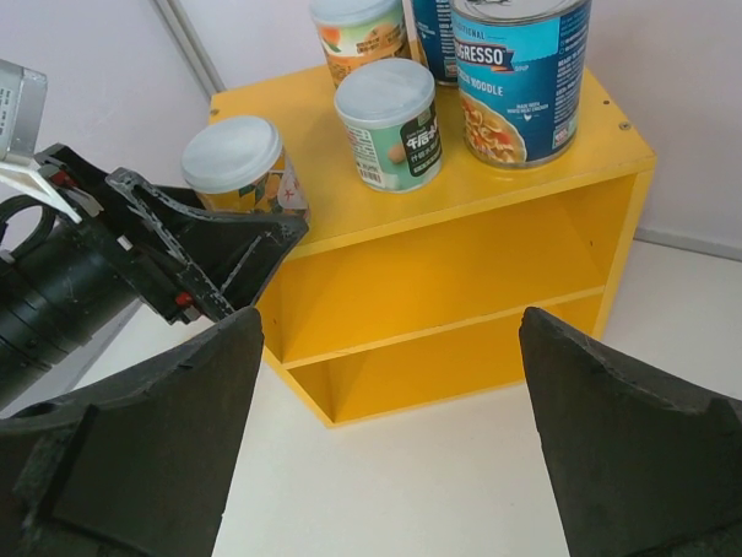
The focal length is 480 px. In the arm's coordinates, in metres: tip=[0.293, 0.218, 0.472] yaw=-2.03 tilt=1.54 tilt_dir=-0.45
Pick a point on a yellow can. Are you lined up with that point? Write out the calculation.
Yellow can: pixel (238, 169)
Spot straight below the gripper: (475, 533)
Gap right in the image: about -0.104 m
Gap up in the image: about 0.142 m
Image right, in the arm's axes = (cos(yaw), sin(yaw)) = (cos(-2.03), sin(-2.03)) = (-0.443, -0.896)
Image up, in the arm's axes = (-sin(yaw), cos(yaw)) = (0.896, -0.443)
Move = gap right * image right + gap up * image up = -0.104 * (-0.443, -0.896) + 0.142 * (0.896, -0.443) = (0.173, 0.030) m
Target = tip + move = (0.293, 0.218) + (0.173, 0.030) = (0.466, 0.248) m
Length of the move = sqrt(0.173^2 + 0.030^2) = 0.176 m
Lined up (within 0.02 m)? 0.176 >= 0.02, so no
